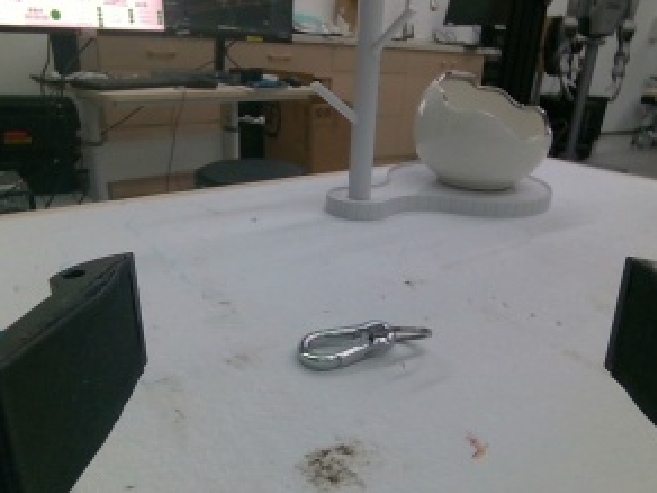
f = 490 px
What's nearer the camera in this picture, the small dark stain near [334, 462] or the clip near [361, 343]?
small dark stain
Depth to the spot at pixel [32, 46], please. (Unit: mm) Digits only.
2150
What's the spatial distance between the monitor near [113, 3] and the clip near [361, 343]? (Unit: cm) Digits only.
169.2
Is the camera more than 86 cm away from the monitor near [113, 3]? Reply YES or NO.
YES.
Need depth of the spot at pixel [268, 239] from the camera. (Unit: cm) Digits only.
36.8
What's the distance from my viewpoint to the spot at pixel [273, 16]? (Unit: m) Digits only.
1.762
